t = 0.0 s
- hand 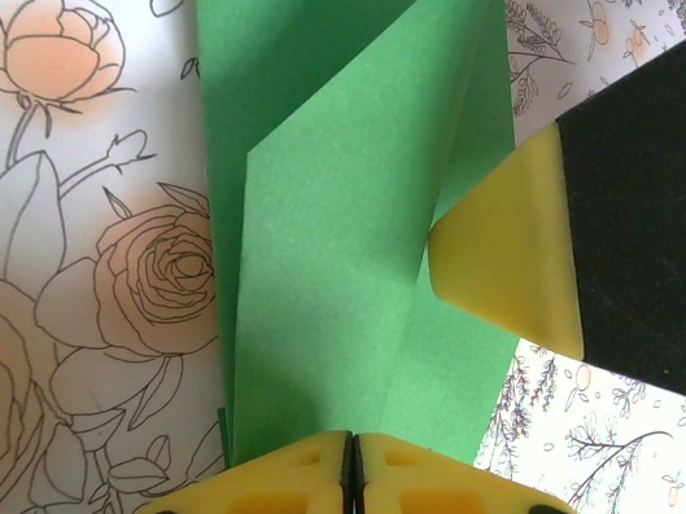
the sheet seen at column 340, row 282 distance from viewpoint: 9.7 centimetres
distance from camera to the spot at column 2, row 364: 7.2 centimetres
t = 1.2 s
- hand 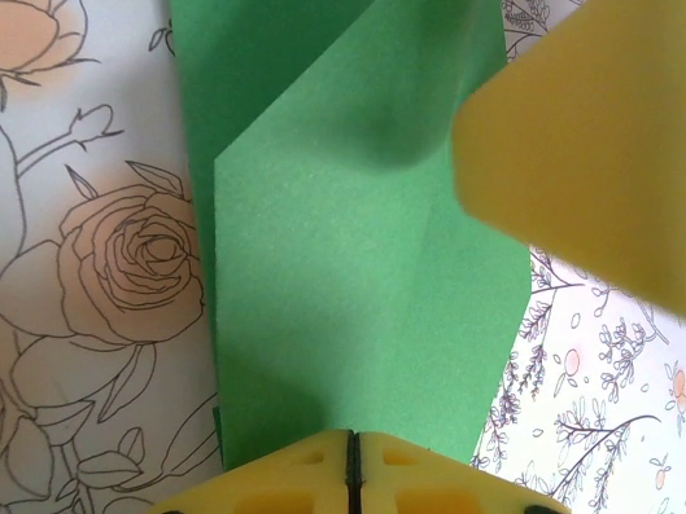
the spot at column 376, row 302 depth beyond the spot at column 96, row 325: 2.5 centimetres
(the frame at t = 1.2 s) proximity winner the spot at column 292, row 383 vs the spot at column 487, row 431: The spot at column 292, row 383
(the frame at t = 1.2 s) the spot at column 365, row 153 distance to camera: 9.5 centimetres
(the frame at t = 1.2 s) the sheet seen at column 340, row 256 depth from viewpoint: 9.5 centimetres
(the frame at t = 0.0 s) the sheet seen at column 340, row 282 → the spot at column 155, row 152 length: 4.0 centimetres
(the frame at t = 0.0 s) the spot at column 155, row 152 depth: 8.7 centimetres
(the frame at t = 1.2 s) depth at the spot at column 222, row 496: 6.7 centimetres
